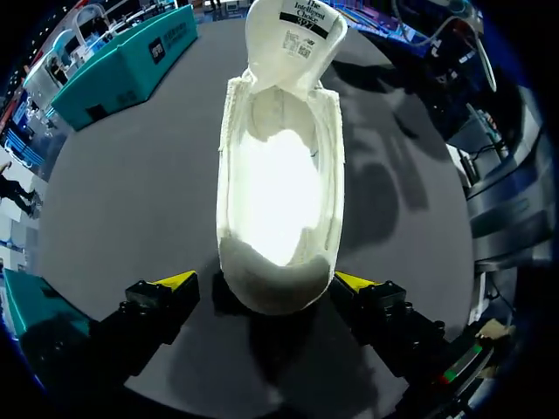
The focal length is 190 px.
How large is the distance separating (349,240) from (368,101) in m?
0.25

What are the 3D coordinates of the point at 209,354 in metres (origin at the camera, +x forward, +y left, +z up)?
(0.141, 0.067, -0.156)

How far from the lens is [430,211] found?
19.3 cm

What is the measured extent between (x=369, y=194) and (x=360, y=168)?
3.6 centimetres

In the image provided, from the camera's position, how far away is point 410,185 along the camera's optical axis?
205 mm

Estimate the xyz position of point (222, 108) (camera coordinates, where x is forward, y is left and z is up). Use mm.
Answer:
(239, 74, 147)

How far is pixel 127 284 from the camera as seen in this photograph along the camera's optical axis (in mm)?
160

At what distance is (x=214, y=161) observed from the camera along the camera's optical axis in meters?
0.21

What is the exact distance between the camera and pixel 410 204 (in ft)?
0.64

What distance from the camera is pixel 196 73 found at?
27.8 cm

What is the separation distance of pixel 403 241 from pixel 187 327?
26.4 cm

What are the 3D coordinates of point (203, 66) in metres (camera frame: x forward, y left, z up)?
(0.288, 0.147, 0.301)

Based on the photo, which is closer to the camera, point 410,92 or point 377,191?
point 377,191

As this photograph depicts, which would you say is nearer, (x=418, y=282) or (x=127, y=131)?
(x=418, y=282)

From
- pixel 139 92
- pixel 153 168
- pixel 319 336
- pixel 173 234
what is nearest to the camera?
pixel 319 336

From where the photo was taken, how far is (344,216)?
0.19 meters

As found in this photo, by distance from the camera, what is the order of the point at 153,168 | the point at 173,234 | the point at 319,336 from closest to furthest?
1. the point at 319,336
2. the point at 173,234
3. the point at 153,168

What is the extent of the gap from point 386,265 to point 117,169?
1.282ft

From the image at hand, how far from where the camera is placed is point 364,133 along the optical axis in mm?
228

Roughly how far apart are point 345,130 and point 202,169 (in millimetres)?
197

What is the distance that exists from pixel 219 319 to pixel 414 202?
275mm

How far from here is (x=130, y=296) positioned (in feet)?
0.20
